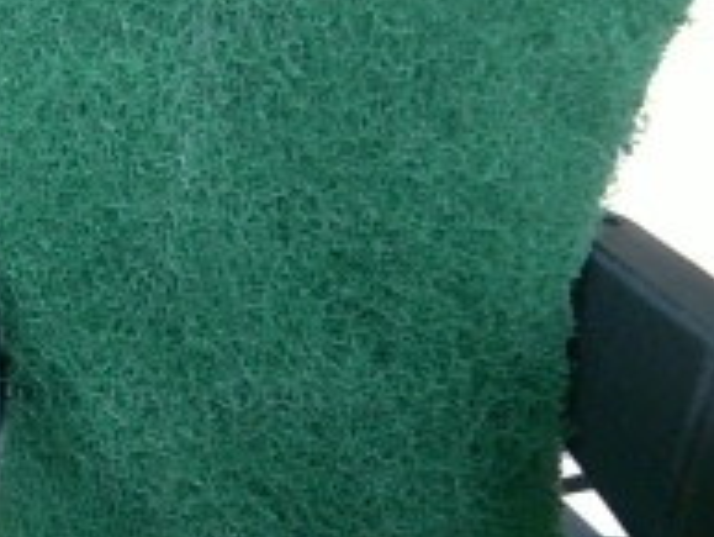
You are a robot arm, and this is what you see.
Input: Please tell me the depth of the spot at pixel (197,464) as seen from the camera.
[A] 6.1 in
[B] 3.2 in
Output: [B] 3.2 in
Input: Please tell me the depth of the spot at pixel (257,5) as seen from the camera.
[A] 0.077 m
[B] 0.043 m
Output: [A] 0.077 m
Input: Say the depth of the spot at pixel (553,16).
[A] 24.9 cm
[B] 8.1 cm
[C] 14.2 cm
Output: [B] 8.1 cm
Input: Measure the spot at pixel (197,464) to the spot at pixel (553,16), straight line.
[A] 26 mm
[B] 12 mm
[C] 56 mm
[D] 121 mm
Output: [C] 56 mm
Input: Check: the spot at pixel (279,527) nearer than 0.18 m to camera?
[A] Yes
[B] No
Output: [A] Yes
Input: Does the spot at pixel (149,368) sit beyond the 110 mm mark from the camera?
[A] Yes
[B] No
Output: [B] No
